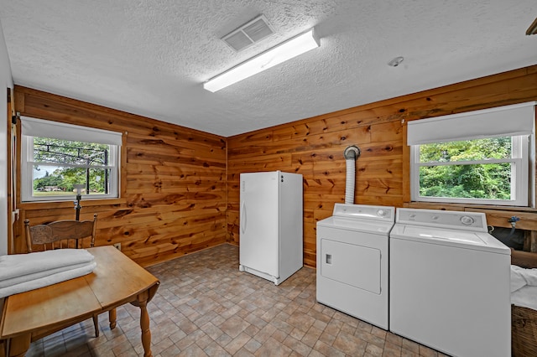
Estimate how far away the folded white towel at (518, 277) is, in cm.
159.6
